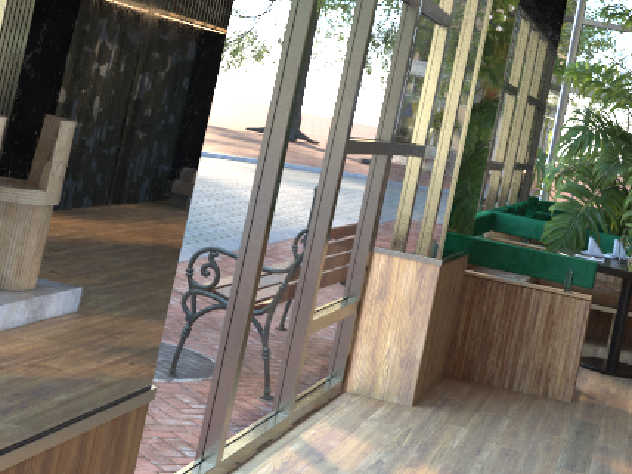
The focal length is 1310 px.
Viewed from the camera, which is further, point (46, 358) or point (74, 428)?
point (74, 428)

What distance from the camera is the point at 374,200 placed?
706cm

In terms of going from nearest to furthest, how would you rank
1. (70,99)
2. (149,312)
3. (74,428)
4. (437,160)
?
(70,99) → (74,428) → (149,312) → (437,160)

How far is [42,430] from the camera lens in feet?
8.99

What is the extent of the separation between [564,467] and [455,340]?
5.91 feet

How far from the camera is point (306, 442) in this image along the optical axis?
610 centimetres

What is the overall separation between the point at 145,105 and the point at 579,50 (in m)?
12.6

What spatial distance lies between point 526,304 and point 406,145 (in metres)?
1.48

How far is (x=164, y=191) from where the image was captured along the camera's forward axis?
120 inches

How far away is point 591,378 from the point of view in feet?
28.9

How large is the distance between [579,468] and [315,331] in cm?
143

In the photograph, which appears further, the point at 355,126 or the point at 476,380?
the point at 476,380

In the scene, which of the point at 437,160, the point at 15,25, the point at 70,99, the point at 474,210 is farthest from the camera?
the point at 474,210

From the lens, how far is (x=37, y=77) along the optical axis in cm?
235

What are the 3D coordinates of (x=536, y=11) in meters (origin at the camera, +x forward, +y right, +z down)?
(10.77, 1.82, -1.87)

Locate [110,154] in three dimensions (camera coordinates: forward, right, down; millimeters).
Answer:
(2717, -403, -169)

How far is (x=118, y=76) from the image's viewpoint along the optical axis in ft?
8.74

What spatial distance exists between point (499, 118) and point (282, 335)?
17.5 feet

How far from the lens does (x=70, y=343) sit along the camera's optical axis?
2.76 metres

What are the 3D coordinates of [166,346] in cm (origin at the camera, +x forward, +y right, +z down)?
(463, -48, 35)

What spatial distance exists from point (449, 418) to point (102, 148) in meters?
4.60

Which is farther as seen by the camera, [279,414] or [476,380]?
[476,380]

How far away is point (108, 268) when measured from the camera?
2850mm
